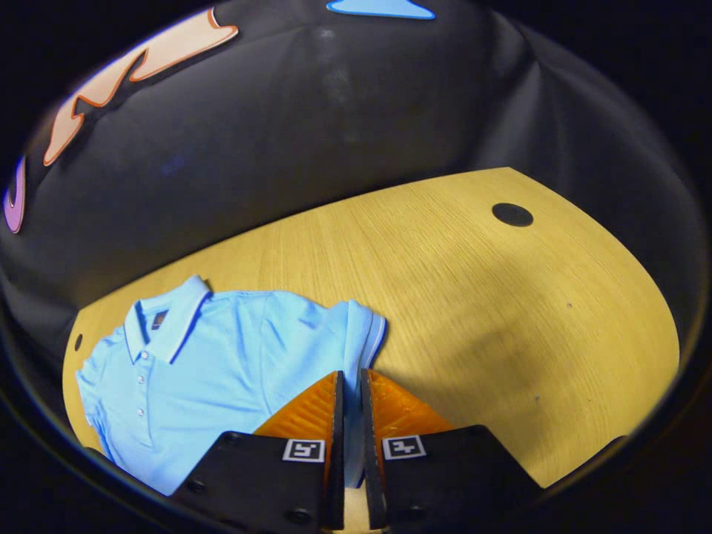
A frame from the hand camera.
* **nearer item, the wooden table at pixel (469, 297) vs the point at (285, 269):** The wooden table at pixel (469, 297)
* **viewer distance to the shirt at pixel (209, 379):** 0.157 meters
* **Distance (the wooden table at pixel (469, 297), the shirt at pixel (209, 379)):** 0.237 meters
* **camera depth of the point at (239, 368):** 0.164 meters
* **range to the point at (224, 357):** 0.173 meters
